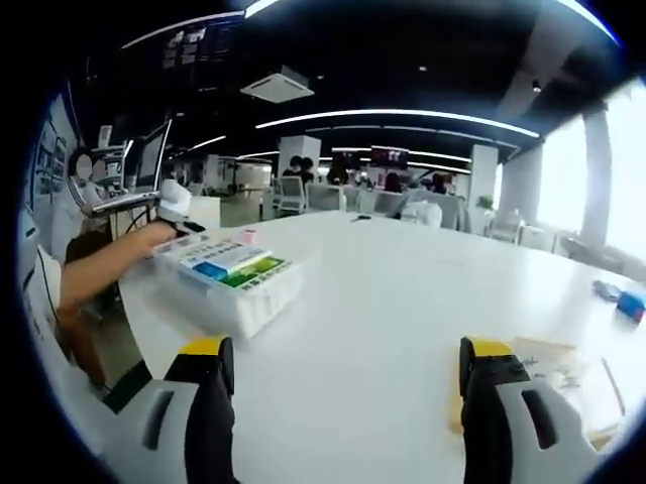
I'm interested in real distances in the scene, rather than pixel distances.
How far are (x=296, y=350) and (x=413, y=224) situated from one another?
3.320 ft

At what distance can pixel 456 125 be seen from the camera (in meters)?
4.02

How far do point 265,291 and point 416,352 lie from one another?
18.0cm

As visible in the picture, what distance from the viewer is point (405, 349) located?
21.5cm

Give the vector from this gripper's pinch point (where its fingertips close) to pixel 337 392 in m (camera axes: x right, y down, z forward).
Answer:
(-0.019, 0.071, 0.026)

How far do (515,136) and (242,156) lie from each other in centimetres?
692.2

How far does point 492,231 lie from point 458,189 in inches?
106.15

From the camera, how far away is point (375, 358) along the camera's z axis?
0.20m

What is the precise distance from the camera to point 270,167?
524.2 cm

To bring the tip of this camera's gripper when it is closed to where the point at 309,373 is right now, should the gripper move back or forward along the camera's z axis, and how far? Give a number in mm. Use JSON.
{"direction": "forward", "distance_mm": 45}

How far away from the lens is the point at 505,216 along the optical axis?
8.774 feet

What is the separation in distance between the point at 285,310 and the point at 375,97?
421.3cm

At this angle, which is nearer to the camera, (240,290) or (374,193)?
(240,290)

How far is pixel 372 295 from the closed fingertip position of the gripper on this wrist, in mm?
211

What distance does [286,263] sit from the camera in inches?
11.19

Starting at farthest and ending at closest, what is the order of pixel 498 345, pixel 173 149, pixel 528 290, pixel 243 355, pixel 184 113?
pixel 173 149
pixel 184 113
pixel 528 290
pixel 243 355
pixel 498 345

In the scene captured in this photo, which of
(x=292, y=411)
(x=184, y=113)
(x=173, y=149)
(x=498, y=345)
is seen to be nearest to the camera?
(x=498, y=345)

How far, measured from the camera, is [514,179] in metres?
4.02

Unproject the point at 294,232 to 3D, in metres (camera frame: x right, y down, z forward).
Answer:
(-0.171, -0.045, 0.694)

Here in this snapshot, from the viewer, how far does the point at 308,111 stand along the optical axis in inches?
156.90

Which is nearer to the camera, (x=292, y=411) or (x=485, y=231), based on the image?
(x=292, y=411)

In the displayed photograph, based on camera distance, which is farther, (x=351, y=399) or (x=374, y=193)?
(x=374, y=193)

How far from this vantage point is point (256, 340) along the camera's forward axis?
8.09 inches

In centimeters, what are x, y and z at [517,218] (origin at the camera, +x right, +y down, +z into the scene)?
(265.5, -43.2, 253.7)

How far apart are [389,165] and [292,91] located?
2.13 meters

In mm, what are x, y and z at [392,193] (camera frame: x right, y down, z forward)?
(574, -663, 2587)

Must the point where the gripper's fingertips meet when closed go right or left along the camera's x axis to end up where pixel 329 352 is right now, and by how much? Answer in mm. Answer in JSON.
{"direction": "left", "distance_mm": 29}
